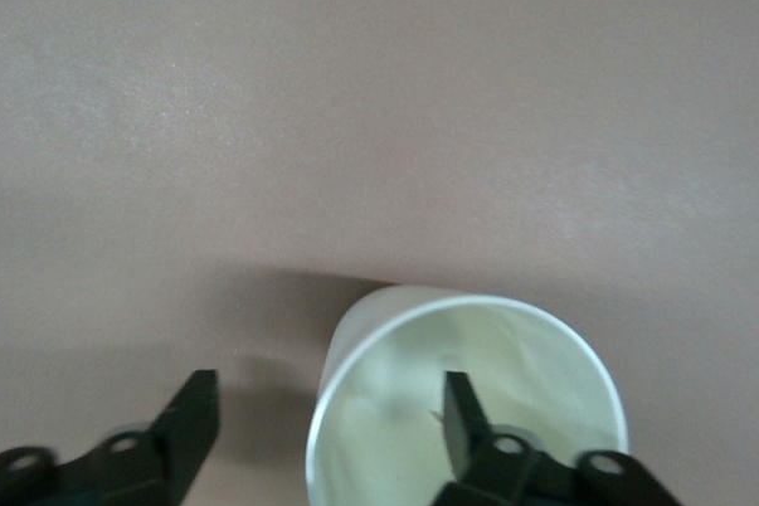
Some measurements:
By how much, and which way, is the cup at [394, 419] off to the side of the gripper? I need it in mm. Lining my fingers up with the cup at [394, 419] takes a sideways move of 24 millimetres to the right.
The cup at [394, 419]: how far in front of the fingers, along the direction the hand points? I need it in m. In the pointing direction, the distance still to close between the jaws and the cup at [394, 419] is 0.024 metres.
